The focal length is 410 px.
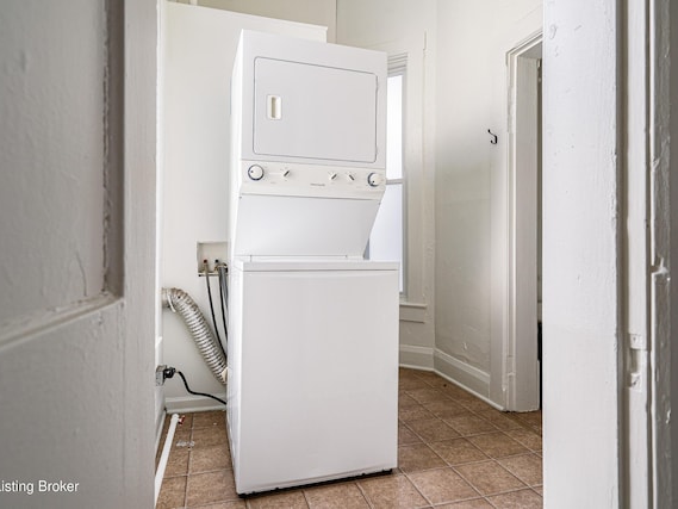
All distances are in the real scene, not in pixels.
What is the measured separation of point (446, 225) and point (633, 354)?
2.49 meters

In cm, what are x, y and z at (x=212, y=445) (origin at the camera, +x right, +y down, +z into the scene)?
(-61, 92, 194)

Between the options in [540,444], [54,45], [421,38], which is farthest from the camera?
[421,38]

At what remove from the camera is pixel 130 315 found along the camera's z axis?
42cm

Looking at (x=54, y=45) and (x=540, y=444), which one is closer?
(x=54, y=45)

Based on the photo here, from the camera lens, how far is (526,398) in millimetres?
2375

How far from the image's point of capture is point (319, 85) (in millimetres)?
1748

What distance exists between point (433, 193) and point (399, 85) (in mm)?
942

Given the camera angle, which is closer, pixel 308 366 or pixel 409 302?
pixel 308 366

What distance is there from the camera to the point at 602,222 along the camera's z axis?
0.61 metres

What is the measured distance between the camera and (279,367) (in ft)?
5.14

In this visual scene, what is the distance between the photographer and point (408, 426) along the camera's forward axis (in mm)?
2203

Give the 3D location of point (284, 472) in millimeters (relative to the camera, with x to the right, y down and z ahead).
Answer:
(-214, 848, 1577)

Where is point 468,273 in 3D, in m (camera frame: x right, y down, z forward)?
(0.87, 0.13, 2.76)

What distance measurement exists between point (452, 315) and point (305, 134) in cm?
181

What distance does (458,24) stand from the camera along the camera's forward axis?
2.83 meters

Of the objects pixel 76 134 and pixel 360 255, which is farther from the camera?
pixel 360 255

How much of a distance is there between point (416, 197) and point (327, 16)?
1.68m

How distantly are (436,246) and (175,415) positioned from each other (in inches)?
83.9

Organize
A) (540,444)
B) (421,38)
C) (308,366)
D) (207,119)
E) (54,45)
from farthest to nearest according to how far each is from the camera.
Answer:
(421,38)
(207,119)
(540,444)
(308,366)
(54,45)

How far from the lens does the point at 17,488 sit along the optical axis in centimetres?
23

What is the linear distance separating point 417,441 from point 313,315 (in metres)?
0.93

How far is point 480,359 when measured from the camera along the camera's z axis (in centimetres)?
262
